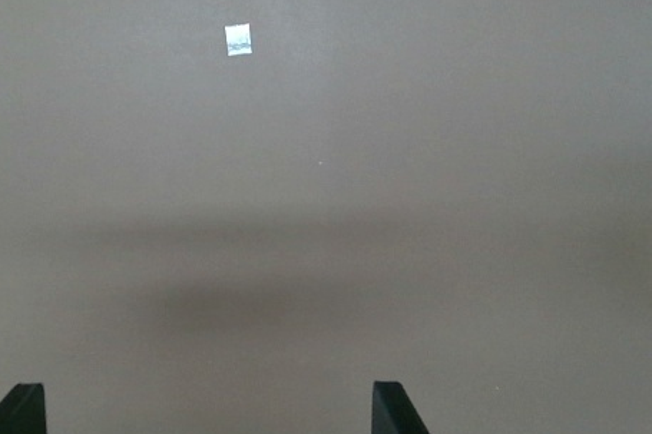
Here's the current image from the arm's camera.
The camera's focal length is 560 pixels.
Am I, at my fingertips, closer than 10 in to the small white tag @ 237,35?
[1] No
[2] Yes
1
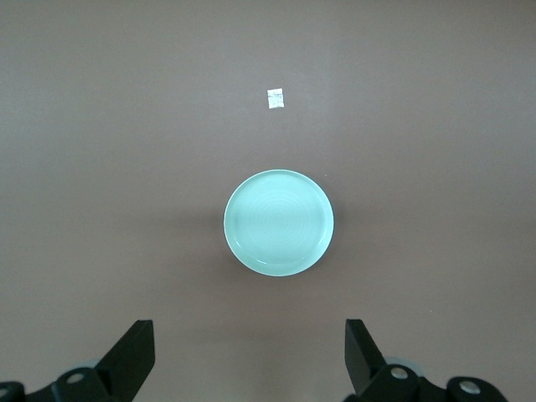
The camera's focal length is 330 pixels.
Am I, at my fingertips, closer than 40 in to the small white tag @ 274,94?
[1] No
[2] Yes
2
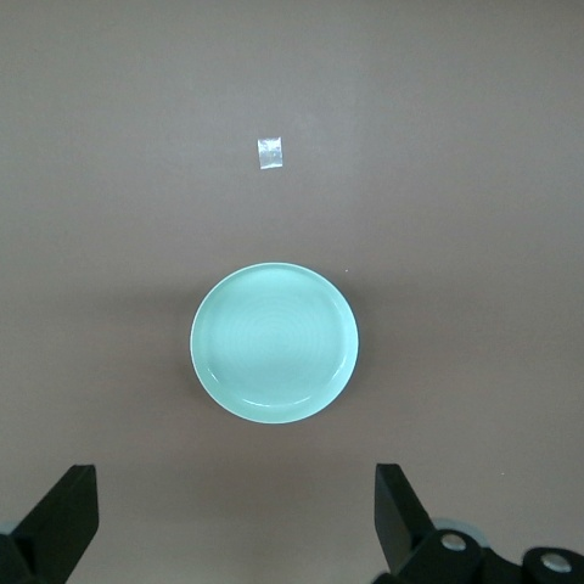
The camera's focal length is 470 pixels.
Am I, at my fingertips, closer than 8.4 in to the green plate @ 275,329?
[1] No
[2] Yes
1
